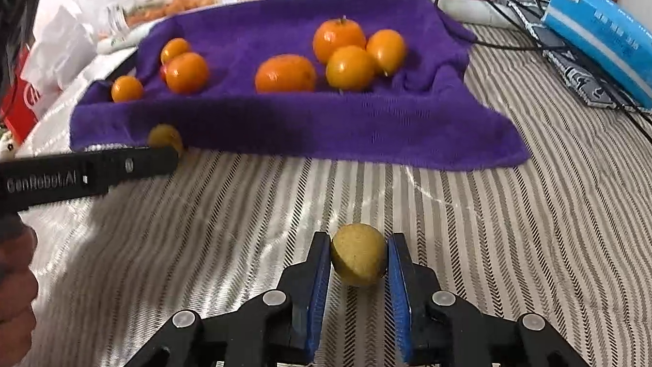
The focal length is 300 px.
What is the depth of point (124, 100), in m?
0.21
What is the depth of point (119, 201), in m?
0.16
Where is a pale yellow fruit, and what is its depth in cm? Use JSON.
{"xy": [357, 243], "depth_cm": 11.0}
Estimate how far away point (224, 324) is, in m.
0.07
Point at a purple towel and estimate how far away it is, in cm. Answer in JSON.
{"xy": [421, 117], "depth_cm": 15.1}
